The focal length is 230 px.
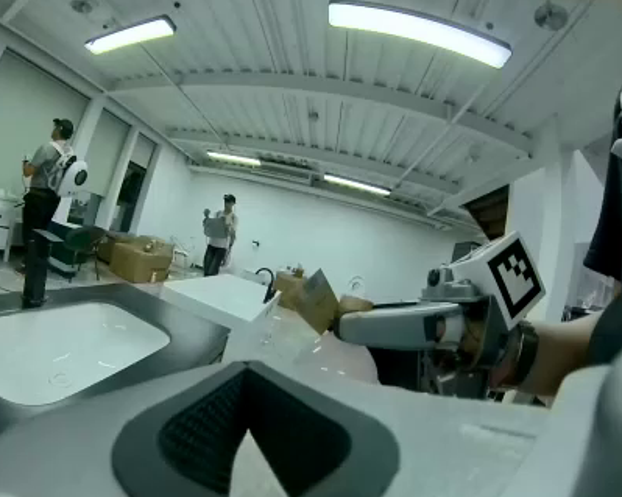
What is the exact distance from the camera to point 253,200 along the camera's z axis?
502.6cm

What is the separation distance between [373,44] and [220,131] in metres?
3.161

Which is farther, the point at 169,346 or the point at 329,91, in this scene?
the point at 329,91

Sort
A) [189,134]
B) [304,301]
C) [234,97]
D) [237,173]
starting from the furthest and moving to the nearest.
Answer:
[237,173] → [189,134] → [234,97] → [304,301]

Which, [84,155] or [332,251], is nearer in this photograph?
[84,155]

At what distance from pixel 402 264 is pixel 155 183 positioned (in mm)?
5490

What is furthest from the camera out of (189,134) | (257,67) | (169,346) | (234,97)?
(189,134)

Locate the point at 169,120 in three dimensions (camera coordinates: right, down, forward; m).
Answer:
(-2.504, -2.447, 3.487)

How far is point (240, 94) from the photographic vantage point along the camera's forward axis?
8.714ft

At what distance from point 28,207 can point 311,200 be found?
4.785 meters

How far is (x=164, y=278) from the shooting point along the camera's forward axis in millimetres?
3149

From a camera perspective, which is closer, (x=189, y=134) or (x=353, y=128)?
(x=353, y=128)

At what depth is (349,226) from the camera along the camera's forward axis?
5.175 metres

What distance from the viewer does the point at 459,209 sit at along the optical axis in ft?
14.861

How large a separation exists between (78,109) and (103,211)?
1.861 metres

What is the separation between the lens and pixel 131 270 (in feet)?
8.535

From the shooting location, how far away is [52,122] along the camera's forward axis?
5.657ft

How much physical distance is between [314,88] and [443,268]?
100.91 inches

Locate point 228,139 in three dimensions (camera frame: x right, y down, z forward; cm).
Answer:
(-143.1, -203.5, 388.2)

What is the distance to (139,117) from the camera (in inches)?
120.73

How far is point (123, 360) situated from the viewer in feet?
1.171

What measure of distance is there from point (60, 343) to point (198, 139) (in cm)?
449.9

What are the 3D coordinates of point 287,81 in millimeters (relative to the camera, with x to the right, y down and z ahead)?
(-157, -1765, 2195)
